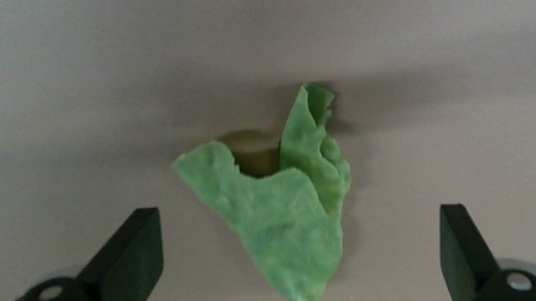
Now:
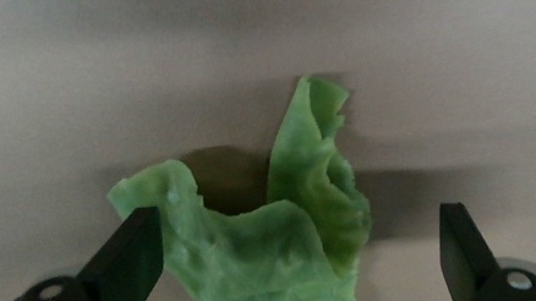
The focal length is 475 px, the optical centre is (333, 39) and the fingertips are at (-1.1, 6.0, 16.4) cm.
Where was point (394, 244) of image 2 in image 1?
[368, 191]
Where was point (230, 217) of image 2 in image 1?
[257, 179]
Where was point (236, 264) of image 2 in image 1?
[261, 208]
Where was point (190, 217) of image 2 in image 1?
[229, 178]
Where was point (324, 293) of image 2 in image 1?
[320, 224]
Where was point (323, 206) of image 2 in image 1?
[317, 170]
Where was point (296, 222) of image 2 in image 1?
[300, 182]
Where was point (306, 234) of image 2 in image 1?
[307, 189]
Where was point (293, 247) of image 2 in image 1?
[298, 198]
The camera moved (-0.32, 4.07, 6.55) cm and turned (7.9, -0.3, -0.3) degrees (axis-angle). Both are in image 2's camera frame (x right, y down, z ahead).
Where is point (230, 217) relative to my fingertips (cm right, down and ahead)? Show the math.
In image 1: (257, 179)
Lens distortion: small
Without the rotation = (257, 179) rotated by (-7.9, 0.3, 0.3) degrees = (255, 253)
Parallax in y = 253 - 217 = 36 px
Pixels from centre = 253 - 39 = 214 px
Depth = (focal length · move down - pixels from centre · move ahead) / parallax = (475 · 4.07 - 214 · 6.55) / 36 = (1933.25 - 1401.7) / 36 = 531.55 / 36 = 14.8 cm
Right of the camera = (x - centre x) · depth / focal length = (230 - 333) · 14.8 / 475 = -3.2 cm
Down from the camera = (y - centre y) · depth / focal length = (217 - 39) · 14.8 / 475 = 5.5 cm
Offset = (right, down, depth) - fingertips = (-3.2, 5.5, 14.8) - (-1.1, 6.0, 16.4) = (-2.1, -0.5, -1.6) cm
If I closed now, would that point be between the fingertips? maybe
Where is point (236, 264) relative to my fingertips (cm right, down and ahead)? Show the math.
In image 1: (261, 208)
Lens distortion: small
Without the rotation = (261, 208) rotated by (-7.9, 0.3, 0.3) degrees = (258, 286)
Parallax in x = 258 - 236 = 22 px
Pixels from centre = 258 - 333 = -75 px
Depth = (focal length · move right - pixels from centre · move ahead) / parallax = (475 · (-0.32) - (-75) · 6.55) / 22 = (-152 - (-491.25)) / 22 = 339.25 / 22 = 15.4 cm
Right of the camera = (x - centre x) · depth / focal length = (236 - 333) · 15.4 / 475 = -3.1 cm
Down from the camera = (y - centre y) · depth / focal length = (264 - 39) · 15.4 / 475 = 7.3 cm
Offset = (right, down, depth) - fingertips = (-3.1, 7.3, 15.4) - (-1.1, 6.0, 16.4) = (-2.0, 1.3, -1.0) cm
If I closed now, would that point be between the fingertips? maybe
